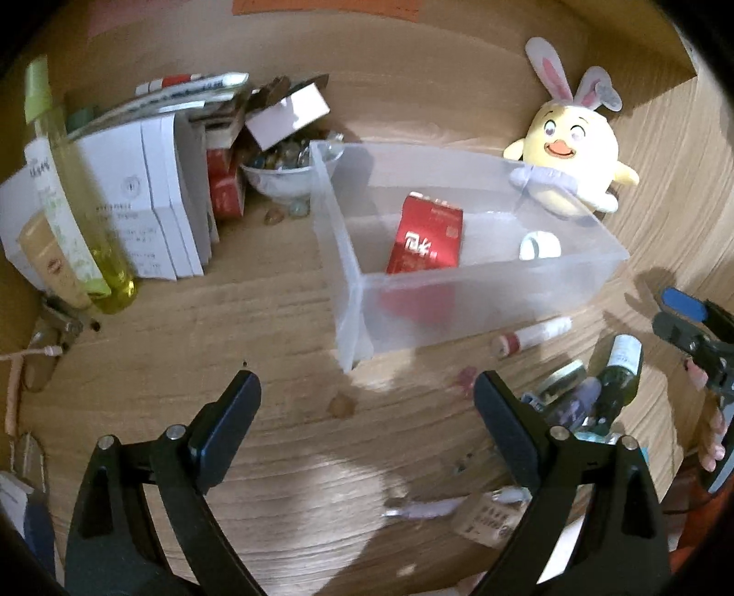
**Question:** Looking at this photo, is the white tube seen at (537, 333) farther from the camera than the white tape roll seen at (539, 245)?
**Answer:** No.

**Question:** What's the range from the camera to the yellow plush chick seen at (569, 161) in millimetres? A rough figure will do. Answer in a sentence.
**Answer:** The distance between the lens and the yellow plush chick seen at (569, 161) is 264 millimeters.

**Question:** Does the camera see the red packet seen at (427, 239) from a shorter distance than the point at (554, 284)?
**Answer:** No.

**Question:** Find the depth of the point at (250, 385). (in millimetres) A rough figure will do. Answer in a sentence.
**Answer:** The point at (250, 385) has a depth from the camera of 98 millimeters.

